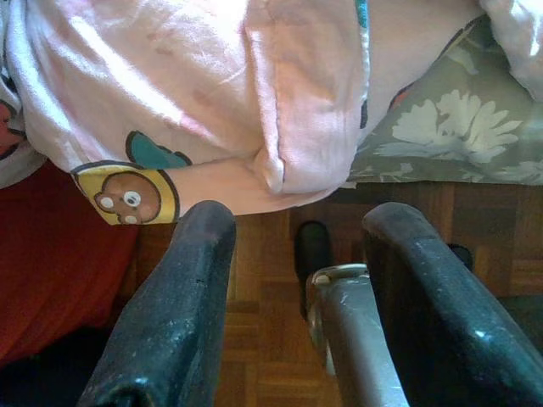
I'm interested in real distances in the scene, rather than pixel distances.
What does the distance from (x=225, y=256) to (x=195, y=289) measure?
23mm

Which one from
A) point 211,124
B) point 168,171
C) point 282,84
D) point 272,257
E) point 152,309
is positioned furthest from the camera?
point 272,257

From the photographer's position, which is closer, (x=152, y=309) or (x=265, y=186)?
(x=152, y=309)

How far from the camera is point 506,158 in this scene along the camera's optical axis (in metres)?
0.30

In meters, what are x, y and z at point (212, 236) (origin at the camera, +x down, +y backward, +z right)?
(0.008, -0.079, -0.013)

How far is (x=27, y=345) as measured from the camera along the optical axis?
45.3cm

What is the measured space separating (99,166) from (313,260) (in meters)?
0.45

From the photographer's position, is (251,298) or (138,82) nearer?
(138,82)

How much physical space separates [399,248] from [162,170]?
232 mm

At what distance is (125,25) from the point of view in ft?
0.70

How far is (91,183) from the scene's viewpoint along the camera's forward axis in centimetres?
26.8

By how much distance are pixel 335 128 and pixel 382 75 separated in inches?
1.78

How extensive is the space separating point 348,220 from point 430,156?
0.38m

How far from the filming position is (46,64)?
8.83 inches

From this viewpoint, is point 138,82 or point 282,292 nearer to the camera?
point 138,82

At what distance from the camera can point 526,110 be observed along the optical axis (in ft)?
0.85

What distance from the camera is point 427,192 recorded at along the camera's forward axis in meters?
0.68

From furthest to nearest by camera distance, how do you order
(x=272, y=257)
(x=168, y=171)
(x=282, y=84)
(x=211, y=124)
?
(x=272, y=257) > (x=168, y=171) > (x=211, y=124) > (x=282, y=84)

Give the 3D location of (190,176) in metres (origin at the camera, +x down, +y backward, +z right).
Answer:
(-0.021, -0.281, -0.066)

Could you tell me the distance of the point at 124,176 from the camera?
26.9 centimetres

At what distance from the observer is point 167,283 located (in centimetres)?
6.3

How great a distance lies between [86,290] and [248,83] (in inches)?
18.02

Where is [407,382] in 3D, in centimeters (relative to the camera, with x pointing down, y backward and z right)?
(4.0, -7.4, 3.0)
